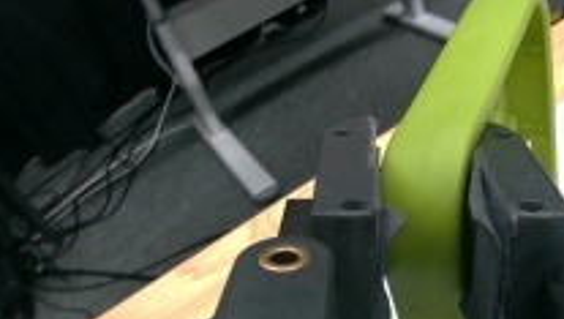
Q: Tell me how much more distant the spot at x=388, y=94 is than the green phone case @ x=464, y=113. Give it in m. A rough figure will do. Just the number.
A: 1.6
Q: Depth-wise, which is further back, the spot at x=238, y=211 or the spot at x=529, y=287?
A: spot at x=238, y=211
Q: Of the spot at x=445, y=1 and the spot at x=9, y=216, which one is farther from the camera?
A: spot at x=445, y=1
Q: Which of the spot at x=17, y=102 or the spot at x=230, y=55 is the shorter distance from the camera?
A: spot at x=17, y=102
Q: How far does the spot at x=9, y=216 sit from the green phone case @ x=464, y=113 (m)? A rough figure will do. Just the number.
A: 1.7
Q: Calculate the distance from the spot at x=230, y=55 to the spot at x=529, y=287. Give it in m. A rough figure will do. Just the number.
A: 2.1
